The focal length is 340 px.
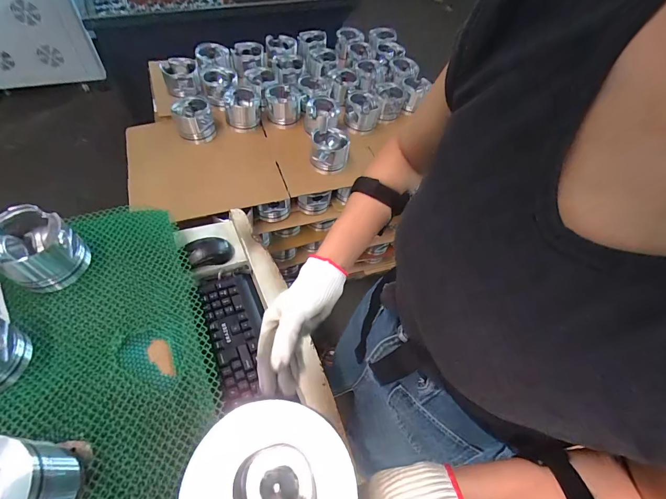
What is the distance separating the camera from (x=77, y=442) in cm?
45.6

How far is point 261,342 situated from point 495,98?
0.328 m

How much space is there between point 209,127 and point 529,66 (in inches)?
40.00

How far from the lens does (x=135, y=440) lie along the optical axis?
46.8 cm

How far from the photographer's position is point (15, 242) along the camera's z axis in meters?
0.546

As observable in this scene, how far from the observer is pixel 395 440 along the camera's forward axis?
57.5cm

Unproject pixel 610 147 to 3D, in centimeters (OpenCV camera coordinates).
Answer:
(14.4, -5.3, 17.8)

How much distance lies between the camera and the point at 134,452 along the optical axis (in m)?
0.461

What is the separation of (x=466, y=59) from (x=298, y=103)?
3.207 feet

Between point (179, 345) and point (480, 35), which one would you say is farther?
point (179, 345)

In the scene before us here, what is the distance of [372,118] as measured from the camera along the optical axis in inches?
45.81

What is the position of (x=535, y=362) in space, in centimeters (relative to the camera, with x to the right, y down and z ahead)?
(11.9, 6.7, 20.3)

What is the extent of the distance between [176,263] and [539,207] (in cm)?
59.5

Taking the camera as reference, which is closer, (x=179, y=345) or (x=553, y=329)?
(x=553, y=329)

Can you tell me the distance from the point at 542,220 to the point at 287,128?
1.059 m

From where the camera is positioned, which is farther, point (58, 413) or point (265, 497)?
point (58, 413)

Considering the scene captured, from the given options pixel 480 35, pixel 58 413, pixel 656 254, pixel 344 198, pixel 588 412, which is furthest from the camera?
pixel 344 198

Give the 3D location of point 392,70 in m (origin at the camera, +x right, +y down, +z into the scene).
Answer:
(0.233, -0.697, 1.336)

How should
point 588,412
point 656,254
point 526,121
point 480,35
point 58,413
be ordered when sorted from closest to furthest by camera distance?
point 656,254, point 588,412, point 526,121, point 480,35, point 58,413

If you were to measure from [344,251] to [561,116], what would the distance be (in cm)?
28.3

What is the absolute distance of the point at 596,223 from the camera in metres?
0.180

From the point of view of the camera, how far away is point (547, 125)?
203mm

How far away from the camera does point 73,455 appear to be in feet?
1.470
